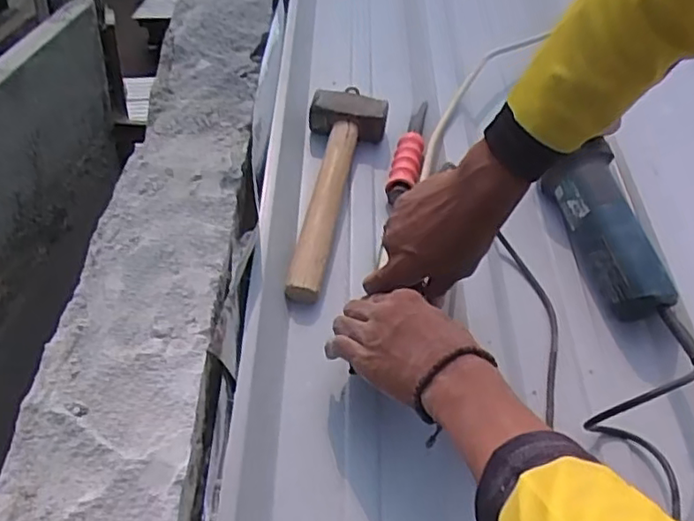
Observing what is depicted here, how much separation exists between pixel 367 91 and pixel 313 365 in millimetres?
1161

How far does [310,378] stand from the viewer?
1.777ft

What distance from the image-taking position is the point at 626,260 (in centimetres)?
58.3

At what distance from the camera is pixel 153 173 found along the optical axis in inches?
22.33

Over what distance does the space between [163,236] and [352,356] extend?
0.616 feet

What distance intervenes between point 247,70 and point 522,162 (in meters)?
0.409

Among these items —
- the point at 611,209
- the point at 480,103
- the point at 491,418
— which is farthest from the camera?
the point at 480,103

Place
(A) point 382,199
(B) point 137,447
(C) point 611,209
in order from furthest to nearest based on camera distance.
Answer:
1. (A) point 382,199
2. (C) point 611,209
3. (B) point 137,447

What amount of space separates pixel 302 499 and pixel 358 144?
1.344ft

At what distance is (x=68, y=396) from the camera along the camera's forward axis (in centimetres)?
42.7

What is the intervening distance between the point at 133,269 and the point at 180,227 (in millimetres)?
56

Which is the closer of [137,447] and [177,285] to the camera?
[137,447]

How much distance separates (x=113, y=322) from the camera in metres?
0.467

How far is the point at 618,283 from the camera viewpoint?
1.917 feet

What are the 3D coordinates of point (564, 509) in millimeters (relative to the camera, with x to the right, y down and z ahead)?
(95, 108, 268)

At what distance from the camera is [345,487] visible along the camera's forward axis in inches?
19.09

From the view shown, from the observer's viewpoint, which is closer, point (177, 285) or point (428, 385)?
point (428, 385)

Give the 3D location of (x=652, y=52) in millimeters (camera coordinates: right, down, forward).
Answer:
(191, -130, 386)

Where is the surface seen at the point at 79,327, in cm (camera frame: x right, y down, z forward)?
(-20.1, 5.0, 46.5)

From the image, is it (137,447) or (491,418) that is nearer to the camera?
(491,418)

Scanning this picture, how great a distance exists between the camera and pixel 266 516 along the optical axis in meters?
0.452

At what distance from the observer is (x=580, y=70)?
40.0cm

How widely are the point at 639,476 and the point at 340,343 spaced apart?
0.275 metres
